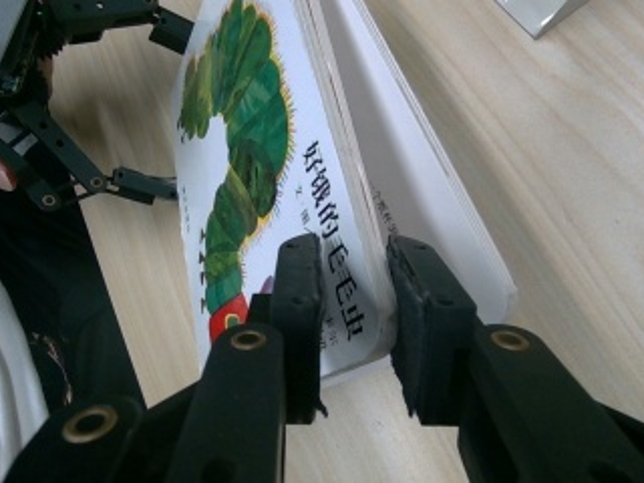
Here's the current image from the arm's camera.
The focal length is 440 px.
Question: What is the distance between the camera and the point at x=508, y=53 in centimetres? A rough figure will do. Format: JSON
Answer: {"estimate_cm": 20}

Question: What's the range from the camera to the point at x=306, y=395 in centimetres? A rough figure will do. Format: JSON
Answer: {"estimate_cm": 8}

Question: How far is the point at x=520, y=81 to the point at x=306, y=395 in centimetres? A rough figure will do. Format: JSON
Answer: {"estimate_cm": 18}

